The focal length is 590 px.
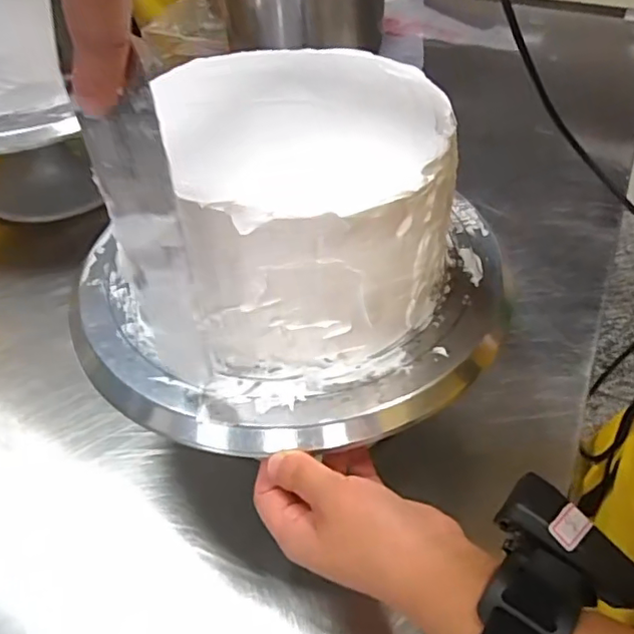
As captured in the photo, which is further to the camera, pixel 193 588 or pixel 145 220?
pixel 193 588

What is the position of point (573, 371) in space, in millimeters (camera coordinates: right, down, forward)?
(225, 47, 495)

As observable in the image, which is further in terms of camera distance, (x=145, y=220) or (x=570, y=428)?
(x=570, y=428)

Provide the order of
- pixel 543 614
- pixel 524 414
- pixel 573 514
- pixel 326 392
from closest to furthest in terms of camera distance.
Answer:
pixel 543 614 < pixel 573 514 < pixel 326 392 < pixel 524 414

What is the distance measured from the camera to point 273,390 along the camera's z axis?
0.34m

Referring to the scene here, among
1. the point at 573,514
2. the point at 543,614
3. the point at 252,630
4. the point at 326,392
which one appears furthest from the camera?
the point at 252,630

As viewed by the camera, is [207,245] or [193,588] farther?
[193,588]

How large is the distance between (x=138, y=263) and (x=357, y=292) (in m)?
0.11

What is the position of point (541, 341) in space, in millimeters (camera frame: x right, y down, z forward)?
(209, 22, 527)

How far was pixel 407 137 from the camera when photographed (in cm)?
31.0

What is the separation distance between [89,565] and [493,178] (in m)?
0.61

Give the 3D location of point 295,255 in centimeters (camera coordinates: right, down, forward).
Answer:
(-0.9, -3.1, 28.7)

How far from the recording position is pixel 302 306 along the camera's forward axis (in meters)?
0.31

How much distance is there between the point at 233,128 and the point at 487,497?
31.4cm

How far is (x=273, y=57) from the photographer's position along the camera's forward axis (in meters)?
0.39

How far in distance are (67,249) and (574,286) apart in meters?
0.52

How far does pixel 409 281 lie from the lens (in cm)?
33.0

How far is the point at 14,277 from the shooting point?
2.033ft

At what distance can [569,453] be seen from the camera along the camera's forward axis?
0.45m

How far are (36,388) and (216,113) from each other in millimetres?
320

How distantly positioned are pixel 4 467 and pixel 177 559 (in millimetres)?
165

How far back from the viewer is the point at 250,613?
1.253ft

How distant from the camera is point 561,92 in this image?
5.411ft
